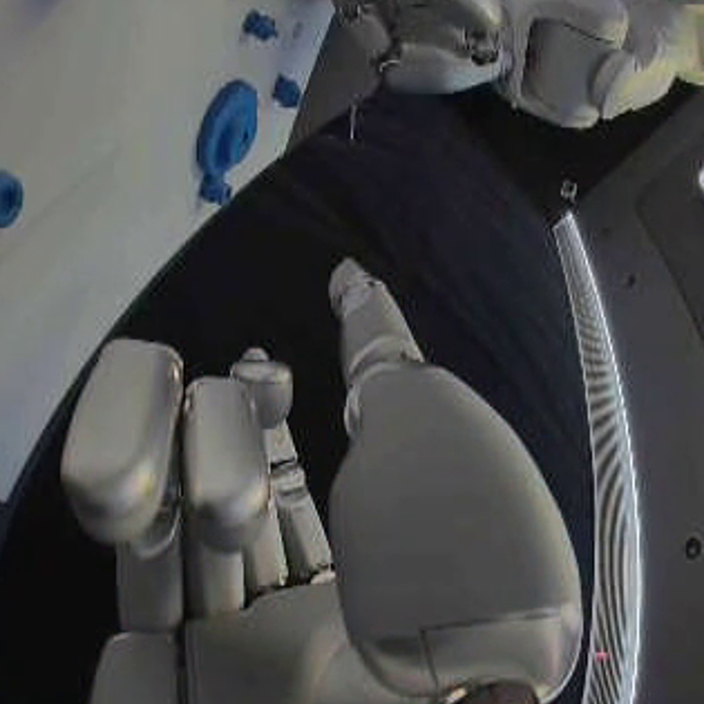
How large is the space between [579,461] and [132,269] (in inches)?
67.08

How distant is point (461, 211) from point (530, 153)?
59.99 inches

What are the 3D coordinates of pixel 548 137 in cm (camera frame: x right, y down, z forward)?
(164.2, -150.0, 203.0)

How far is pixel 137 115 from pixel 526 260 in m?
1.917

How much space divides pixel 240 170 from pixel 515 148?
8.927 feet

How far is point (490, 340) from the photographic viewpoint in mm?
1087

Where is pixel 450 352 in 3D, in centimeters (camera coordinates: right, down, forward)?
(31.6, -0.4, 94.0)

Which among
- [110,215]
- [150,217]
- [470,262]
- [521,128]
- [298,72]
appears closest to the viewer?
[110,215]

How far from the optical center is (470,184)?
1564mm

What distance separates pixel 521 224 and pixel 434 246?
3.845ft

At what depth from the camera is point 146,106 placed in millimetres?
110

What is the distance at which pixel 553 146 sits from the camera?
80.97 inches

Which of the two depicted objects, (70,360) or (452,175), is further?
(452,175)

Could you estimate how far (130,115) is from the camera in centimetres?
10.4

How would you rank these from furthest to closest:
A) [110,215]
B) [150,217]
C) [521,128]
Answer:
[521,128]
[150,217]
[110,215]

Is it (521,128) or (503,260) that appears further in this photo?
(521,128)

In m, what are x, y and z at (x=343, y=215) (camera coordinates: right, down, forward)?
(-0.025, -0.338, 0.900)

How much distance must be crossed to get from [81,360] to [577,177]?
3206 millimetres

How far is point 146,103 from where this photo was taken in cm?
11.0

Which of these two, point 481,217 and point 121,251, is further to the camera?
point 481,217

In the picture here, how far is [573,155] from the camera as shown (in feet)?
6.665

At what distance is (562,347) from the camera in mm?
1481

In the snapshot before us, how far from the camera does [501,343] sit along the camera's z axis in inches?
44.31
